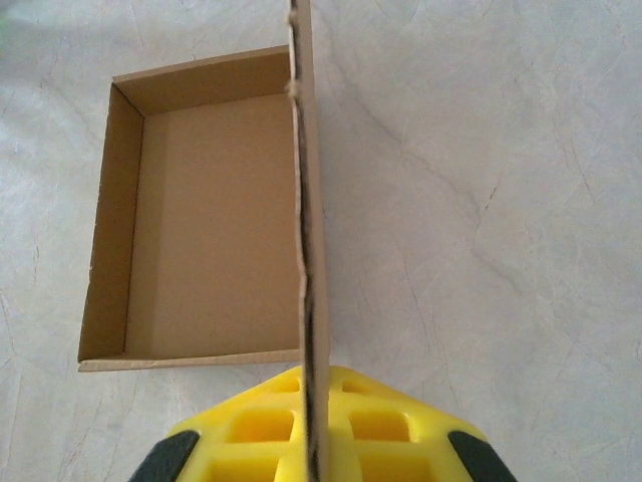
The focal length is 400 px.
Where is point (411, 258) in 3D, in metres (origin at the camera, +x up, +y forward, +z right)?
(-0.011, 0.263, 0.064)

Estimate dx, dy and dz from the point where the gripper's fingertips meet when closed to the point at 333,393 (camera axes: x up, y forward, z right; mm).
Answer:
(5, -15, 2)

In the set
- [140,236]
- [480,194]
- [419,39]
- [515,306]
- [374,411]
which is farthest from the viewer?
[419,39]

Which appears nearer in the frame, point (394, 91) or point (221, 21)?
point (394, 91)

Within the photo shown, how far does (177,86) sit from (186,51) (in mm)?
92

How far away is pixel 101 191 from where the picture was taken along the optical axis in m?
0.264

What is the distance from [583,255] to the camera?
0.243 metres

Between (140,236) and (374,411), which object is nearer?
(374,411)

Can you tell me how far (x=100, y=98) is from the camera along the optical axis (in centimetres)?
35.5

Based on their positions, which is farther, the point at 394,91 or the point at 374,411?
the point at 394,91

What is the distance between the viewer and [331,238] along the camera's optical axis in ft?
0.910

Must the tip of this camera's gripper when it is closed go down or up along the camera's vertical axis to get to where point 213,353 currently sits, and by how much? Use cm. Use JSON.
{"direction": "down", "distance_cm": 3.7}

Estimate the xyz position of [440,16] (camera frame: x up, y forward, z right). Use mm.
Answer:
(182, 314, 100)

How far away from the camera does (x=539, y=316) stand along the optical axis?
0.782 ft

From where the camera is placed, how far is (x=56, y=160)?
34.4cm

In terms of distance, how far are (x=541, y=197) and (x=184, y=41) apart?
32.5 centimetres

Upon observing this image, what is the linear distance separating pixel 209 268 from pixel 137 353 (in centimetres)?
7.4

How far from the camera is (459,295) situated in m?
0.250

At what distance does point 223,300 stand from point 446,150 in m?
0.188

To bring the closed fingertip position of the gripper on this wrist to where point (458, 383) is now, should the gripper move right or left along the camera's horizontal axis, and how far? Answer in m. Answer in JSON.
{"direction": "right", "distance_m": 0.084}

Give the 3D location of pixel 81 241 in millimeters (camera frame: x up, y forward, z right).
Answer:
(1, 314, -188)

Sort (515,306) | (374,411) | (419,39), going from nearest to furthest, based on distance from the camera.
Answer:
(374,411)
(515,306)
(419,39)

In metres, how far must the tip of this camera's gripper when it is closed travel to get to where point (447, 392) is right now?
0.171

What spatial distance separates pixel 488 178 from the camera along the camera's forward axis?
0.269 m

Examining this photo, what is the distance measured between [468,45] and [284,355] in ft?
0.876

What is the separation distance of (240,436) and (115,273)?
23.3 cm

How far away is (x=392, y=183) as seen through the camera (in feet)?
0.921
